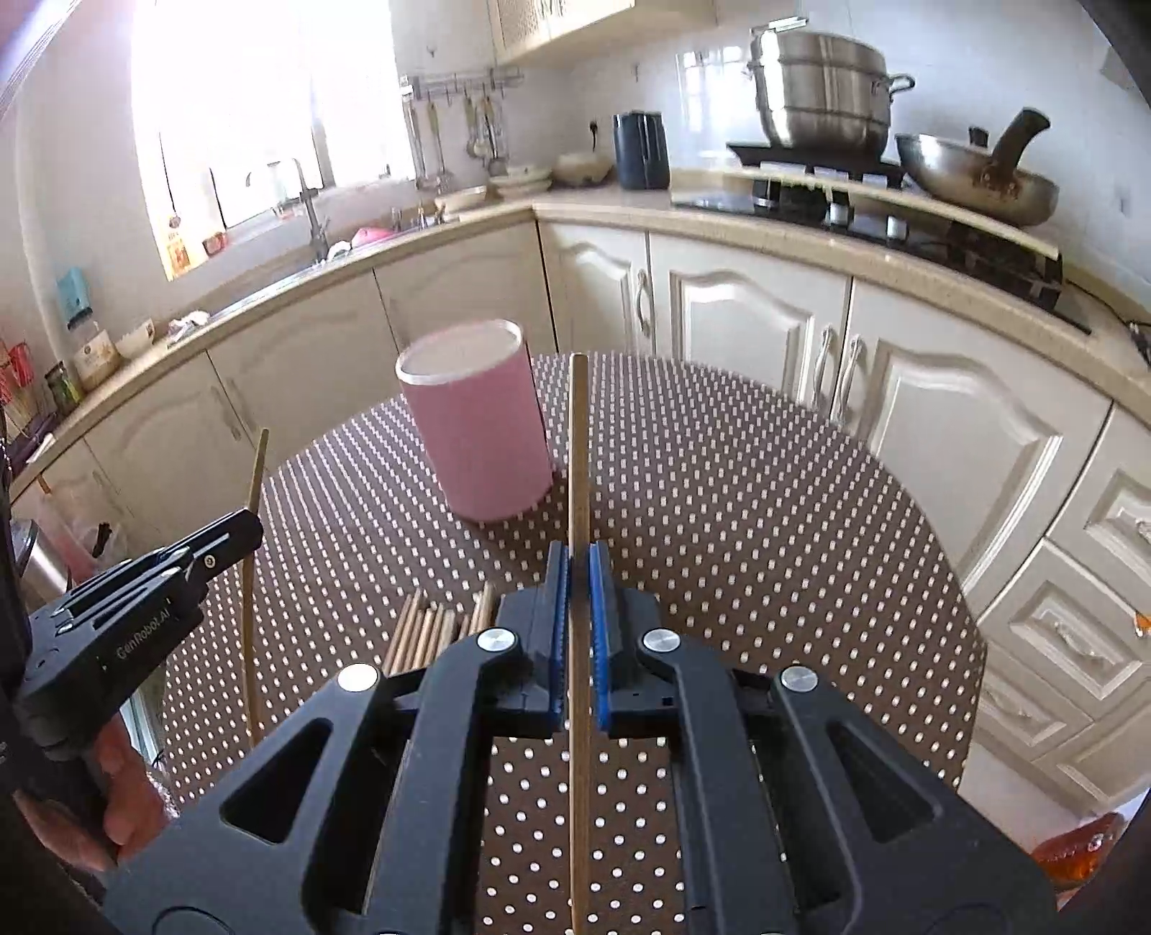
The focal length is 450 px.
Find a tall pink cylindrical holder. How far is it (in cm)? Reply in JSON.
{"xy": [469, 388], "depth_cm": 23.9}
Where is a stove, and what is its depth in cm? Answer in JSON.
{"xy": [841, 193], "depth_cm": 55.8}
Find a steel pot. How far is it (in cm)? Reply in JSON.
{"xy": [817, 96], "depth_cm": 51.1}
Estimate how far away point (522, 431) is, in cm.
27.7
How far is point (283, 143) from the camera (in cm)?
102.0
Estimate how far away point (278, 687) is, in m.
0.20
